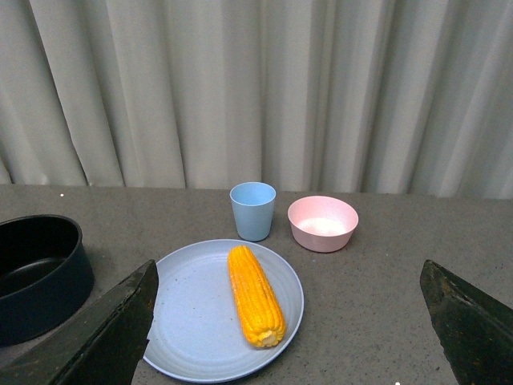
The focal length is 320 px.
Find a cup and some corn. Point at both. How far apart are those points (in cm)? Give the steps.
Cup: at (252, 198), depth ≈ 57.6 cm
Corn: at (260, 314), depth ≈ 36.5 cm
Offset in the image plane ≈ 13.2 cm
Depth offset = 57.6 - 36.5 = 21.1 cm
Straight-line distance = √(offset in the image plane² + depth offset²) = √(13.2² + 21.1²) = 24.9 cm
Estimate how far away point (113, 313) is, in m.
0.074
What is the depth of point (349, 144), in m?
0.669
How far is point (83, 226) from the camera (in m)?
0.603
